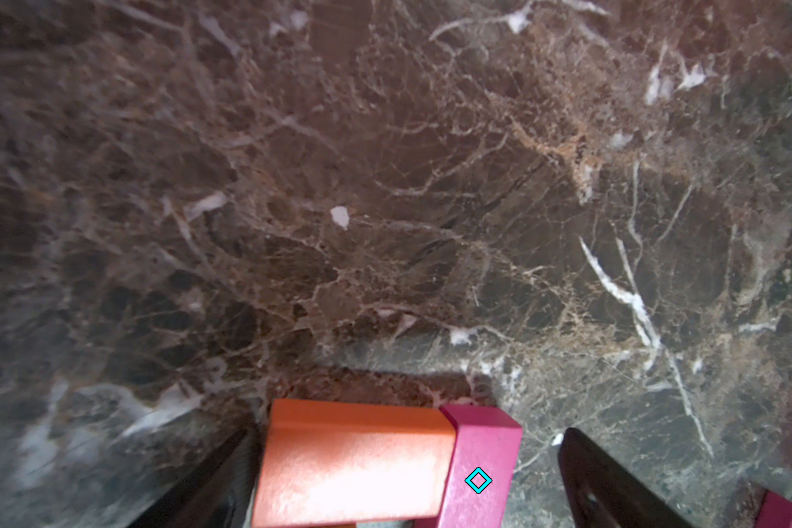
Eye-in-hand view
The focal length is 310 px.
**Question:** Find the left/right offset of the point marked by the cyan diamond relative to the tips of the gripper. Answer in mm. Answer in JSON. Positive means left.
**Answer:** {"left_mm": -26}

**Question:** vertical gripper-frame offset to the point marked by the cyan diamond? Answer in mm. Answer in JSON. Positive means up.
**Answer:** {"up_mm": -25}

